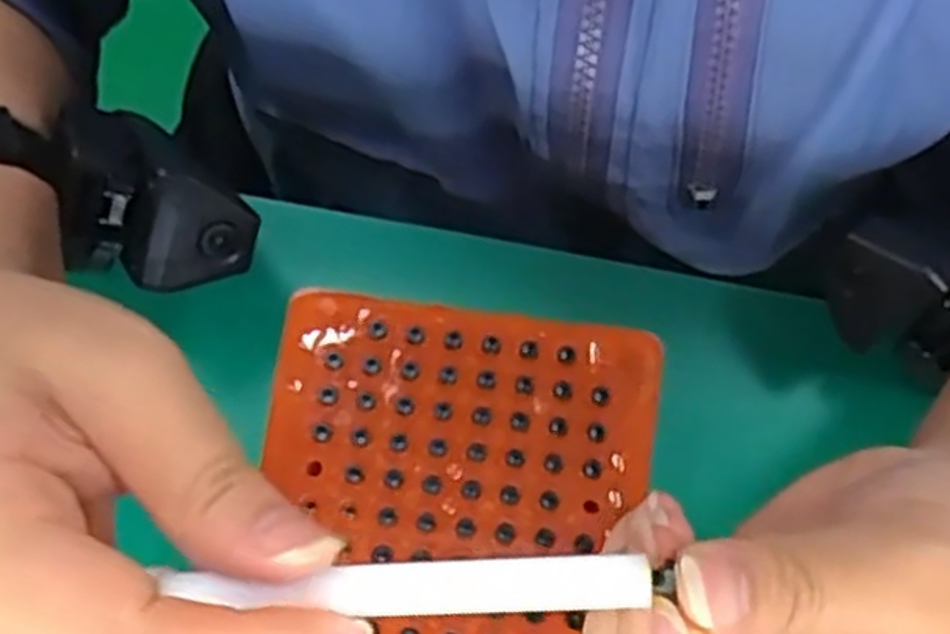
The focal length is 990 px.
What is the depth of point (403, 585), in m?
0.163
